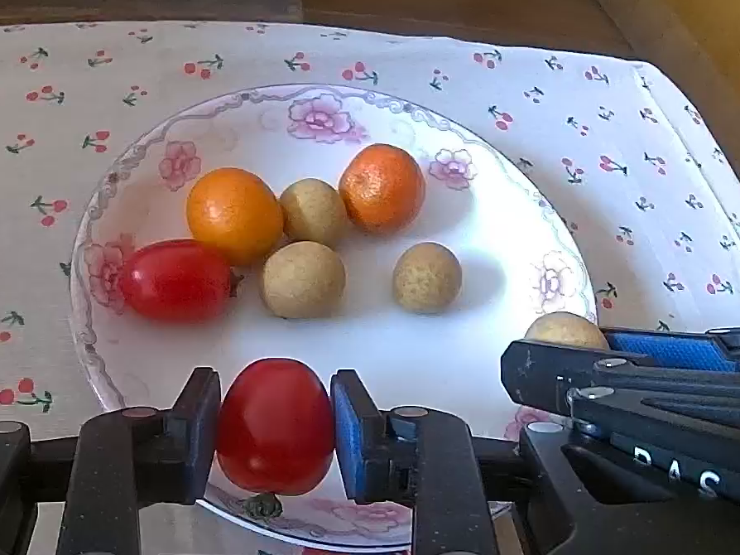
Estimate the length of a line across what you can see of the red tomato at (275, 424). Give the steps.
True span ≈ 3.2 cm
Edge pixels: (275, 358), (275, 492)
Span in pixels = 492 − 358 = 134 px
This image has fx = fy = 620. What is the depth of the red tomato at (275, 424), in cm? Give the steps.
Depth = focal length × true span / span in pixels = 620 × 3.2 / 134 = 14.8 cm
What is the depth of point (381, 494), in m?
0.100
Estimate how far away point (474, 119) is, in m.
0.311
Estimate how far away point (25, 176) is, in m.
0.252
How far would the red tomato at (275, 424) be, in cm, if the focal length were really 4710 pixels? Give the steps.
Depth = focal length × true span / span in pixels = 4710 × 3.2 / 134 = 112.5 cm
